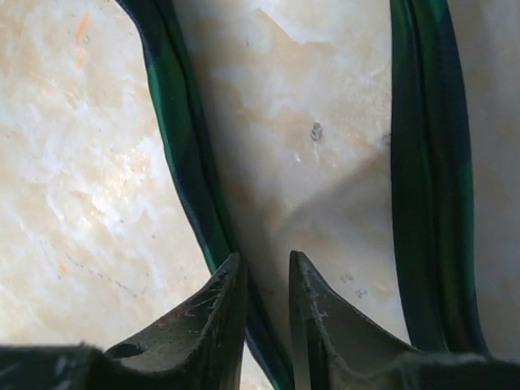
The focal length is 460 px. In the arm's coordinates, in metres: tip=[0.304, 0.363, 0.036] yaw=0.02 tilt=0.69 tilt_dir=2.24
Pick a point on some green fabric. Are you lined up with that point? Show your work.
Green fabric: at (429, 117)
Going straight down, the gripper lands at: (291, 241)
Offset right in the picture ≈ 0.045 m
Offset up in the picture ≈ 0.049 m
Picture right, in the arm's axes = (cos(yaw), sin(yaw)) = (cos(0.02), sin(0.02)) = (1.000, 0.020)
Picture up, in the arm's axes = (-sin(yaw), cos(yaw)) = (-0.020, 1.000)
Move = offset right × picture right + offset up × picture up = 0.045 × (1.000, 0.020) + 0.049 × (-0.020, 1.000) = (0.044, 0.050) m
Goal = tip + move = (0.304, 0.363) + (0.044, 0.050) = (0.348, 0.413) m
Length of the move = √(0.044² + 0.050²) = 0.067 m
Lined up (within 0.02 m)? 0.067 ≥ 0.02, so no
